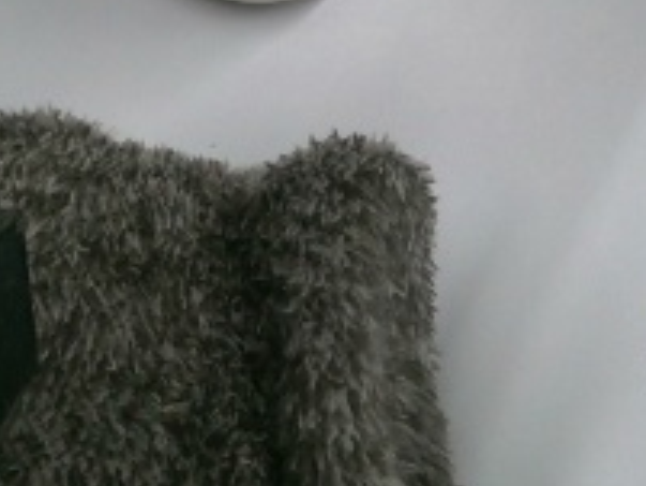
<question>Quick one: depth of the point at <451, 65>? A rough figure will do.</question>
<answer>Approximately 20cm.</answer>
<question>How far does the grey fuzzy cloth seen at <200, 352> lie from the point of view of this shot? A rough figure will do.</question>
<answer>Approximately 15cm.</answer>
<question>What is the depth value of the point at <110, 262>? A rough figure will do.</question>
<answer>Approximately 15cm.</answer>
